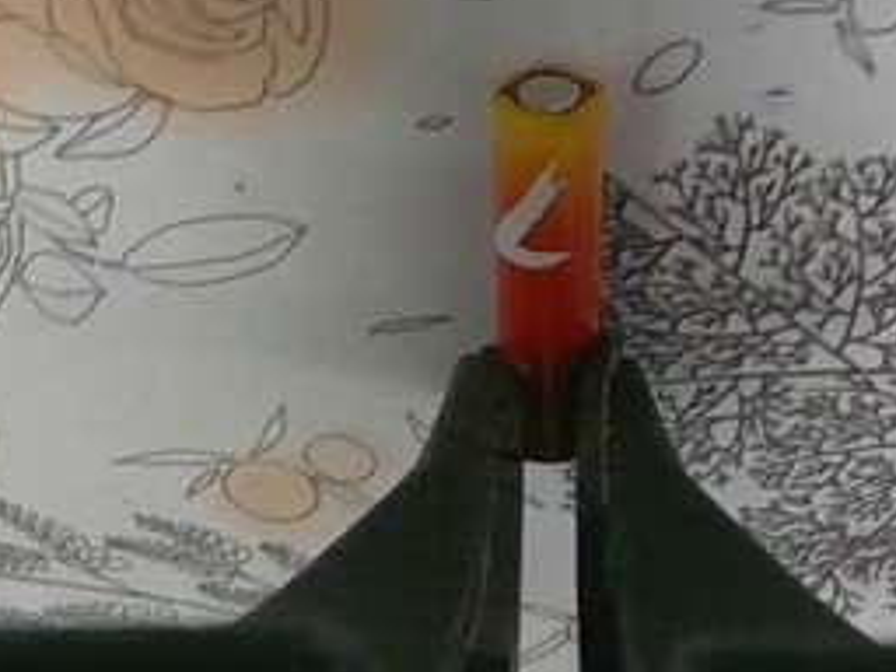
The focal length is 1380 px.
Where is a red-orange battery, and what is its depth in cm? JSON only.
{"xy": [551, 110], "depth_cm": 12.7}
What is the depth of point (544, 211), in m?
0.130
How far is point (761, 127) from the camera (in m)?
0.132
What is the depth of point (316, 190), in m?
0.140
